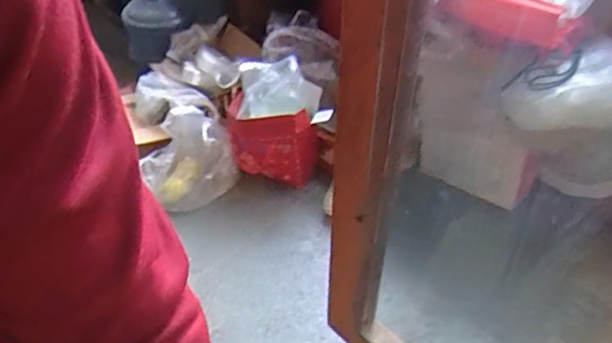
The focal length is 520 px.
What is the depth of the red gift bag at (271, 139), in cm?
162.4
